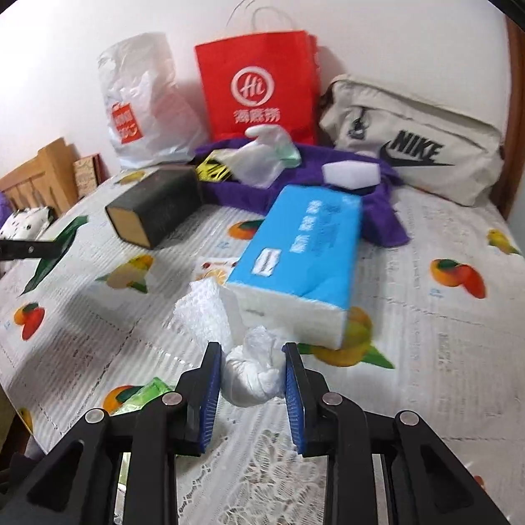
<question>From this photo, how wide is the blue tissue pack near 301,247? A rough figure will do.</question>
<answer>About 9 cm.</answer>
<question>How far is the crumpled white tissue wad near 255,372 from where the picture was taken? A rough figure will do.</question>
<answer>About 11 cm.</answer>
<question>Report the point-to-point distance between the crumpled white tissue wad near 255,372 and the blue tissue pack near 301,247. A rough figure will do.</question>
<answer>About 11 cm.</answer>
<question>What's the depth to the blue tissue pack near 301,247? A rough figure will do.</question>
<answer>About 19 cm.</answer>
